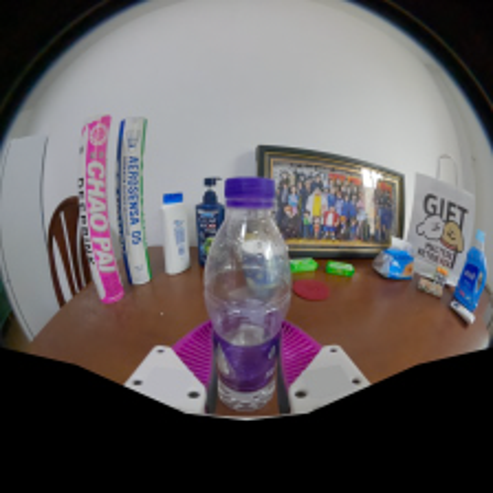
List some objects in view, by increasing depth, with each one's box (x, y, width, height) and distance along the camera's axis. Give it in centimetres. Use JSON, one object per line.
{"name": "pink shuttlecock tube", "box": [77, 114, 46, 190], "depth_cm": 24.5}
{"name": "white bottle", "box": [161, 194, 28, 81], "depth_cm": 42.2}
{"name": "red round coaster", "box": [293, 280, 37, 22], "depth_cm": 42.3}
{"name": "blue tissue pack", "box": [374, 249, 40, 31], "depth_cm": 43.7}
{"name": "blue bottle", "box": [196, 178, 28, 88], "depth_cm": 46.2}
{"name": "green packet", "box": [326, 262, 28, 15], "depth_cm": 47.9}
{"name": "green packet", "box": [291, 258, 28, 15], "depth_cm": 50.9}
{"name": "framed group photo", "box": [258, 145, 147, 113], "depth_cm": 57.2}

